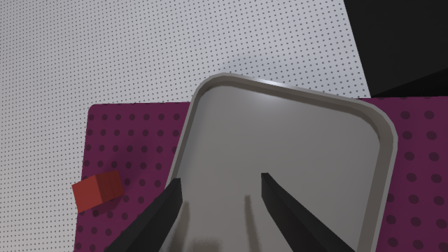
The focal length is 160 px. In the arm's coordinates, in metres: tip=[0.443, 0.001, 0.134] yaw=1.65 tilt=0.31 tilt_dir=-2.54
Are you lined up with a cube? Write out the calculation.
Cube: at (97, 190)
Going straight down, the gripper lands at: (231, 171)
Gap right in the picture ≈ -0.181 m
Gap up in the picture ≈ -0.014 m
Picture right, in the arm's axes = (cos(yaw), sin(yaw)) = (cos(1.65), sin(1.65)) = (-0.079, 0.997)
Picture up, in the arm's axes = (-sin(yaw), cos(yaw)) = (-0.997, -0.079)
Move = gap right × picture right + gap up × picture up = -0.181 × (-0.079, 0.997) + (-0.014) × (-0.997, -0.079) = (0.028, -0.179) m
New position = tip + move = (0.443, 0.001) + (0.028, -0.179) = (0.471, -0.178) m
Distance to move = √(0.028² + (-0.179)²) = 0.181 m
Lined up (within 0.02 m)? 0.181 ≥ 0.02, so no
